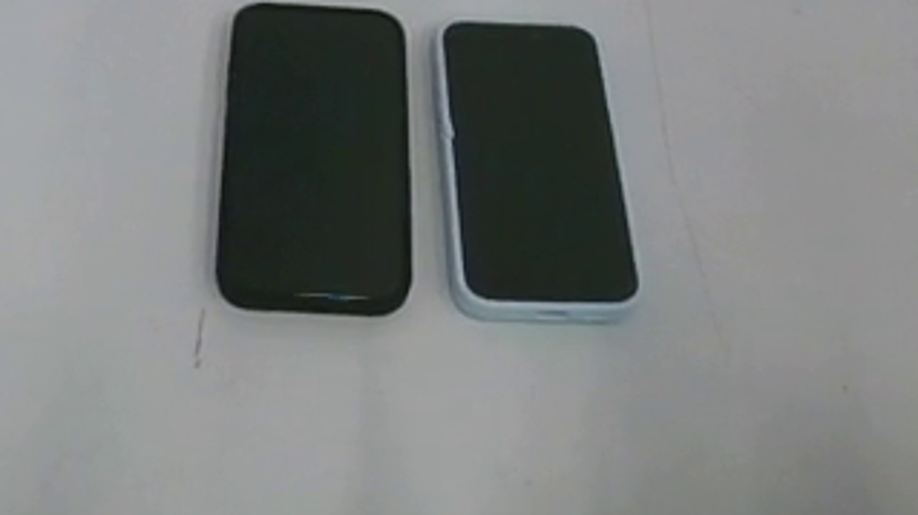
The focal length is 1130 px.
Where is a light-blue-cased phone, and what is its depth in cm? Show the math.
Pixel: (539, 165)
Endpoints: (445, 178), (617, 166)
Span in the image = √((617 − 445)² + (178 − 166)²) = 172 px
Physical span ≈ 7.3 cm
Depth = focal length × physical span / span in the image = 1130 × 7.3 / 172 = 48.0 cm
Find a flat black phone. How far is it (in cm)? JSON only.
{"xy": [317, 156], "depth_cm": 45.1}
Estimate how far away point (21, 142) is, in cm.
45.2
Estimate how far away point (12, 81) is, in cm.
46.5
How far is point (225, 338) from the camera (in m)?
0.423
